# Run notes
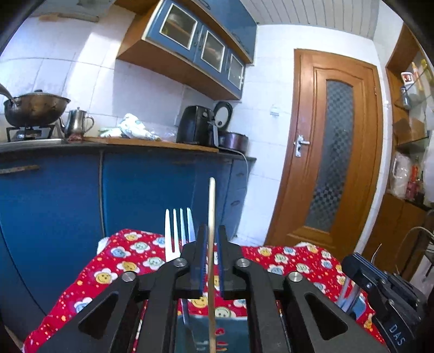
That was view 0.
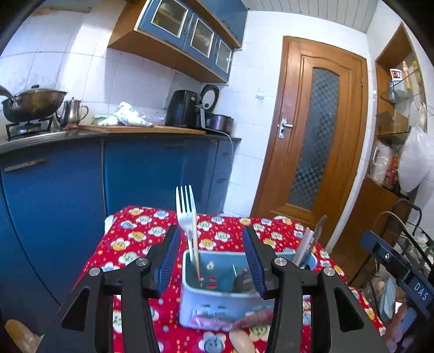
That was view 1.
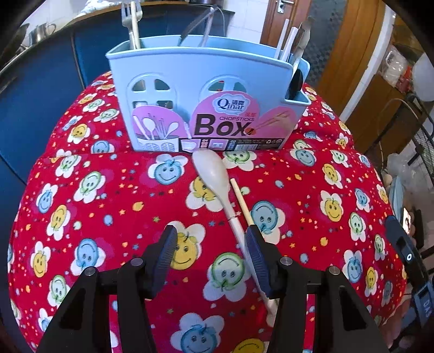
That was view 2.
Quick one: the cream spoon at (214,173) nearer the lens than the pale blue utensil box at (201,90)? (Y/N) N
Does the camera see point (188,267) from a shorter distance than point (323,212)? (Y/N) Y
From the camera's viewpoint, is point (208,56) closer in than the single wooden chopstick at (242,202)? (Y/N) Y
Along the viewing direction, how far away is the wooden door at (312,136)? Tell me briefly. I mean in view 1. Somewhere near 118.0 cm.
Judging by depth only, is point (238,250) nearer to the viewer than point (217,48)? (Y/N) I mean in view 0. Y
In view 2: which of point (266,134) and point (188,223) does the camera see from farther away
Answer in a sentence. Point (266,134) lies farther out.
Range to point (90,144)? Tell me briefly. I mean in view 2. Estimated at 17.7 cm.
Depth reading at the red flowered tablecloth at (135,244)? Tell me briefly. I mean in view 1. 30.8 cm.
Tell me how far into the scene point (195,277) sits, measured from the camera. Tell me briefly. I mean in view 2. Somewhere near 11.0 cm.
